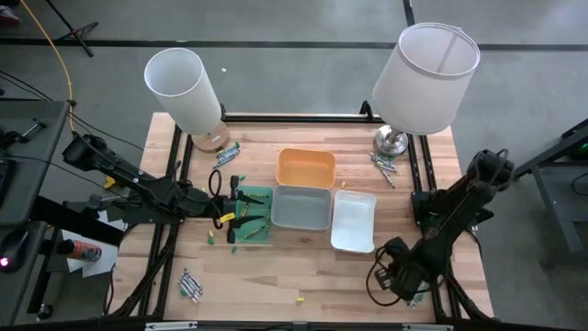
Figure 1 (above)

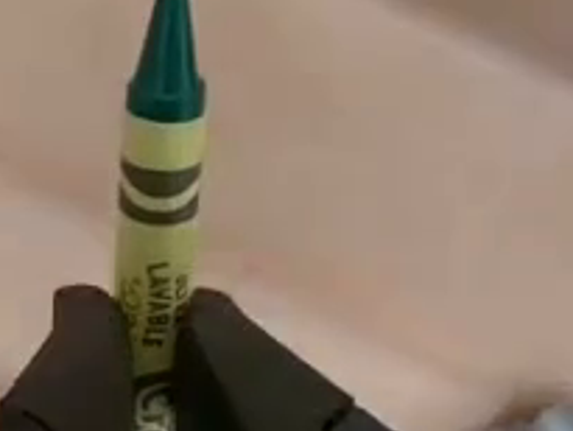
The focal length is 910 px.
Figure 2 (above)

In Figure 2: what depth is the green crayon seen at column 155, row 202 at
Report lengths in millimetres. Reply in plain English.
93 mm, roughly.
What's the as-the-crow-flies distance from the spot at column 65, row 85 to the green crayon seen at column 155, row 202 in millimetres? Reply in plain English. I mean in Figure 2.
Straight line: 56 mm.
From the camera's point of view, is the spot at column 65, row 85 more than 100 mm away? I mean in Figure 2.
Yep
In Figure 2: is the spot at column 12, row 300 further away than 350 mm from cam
Nope
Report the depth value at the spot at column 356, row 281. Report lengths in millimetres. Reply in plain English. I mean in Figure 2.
The camera is 163 mm from the spot at column 356, row 281.
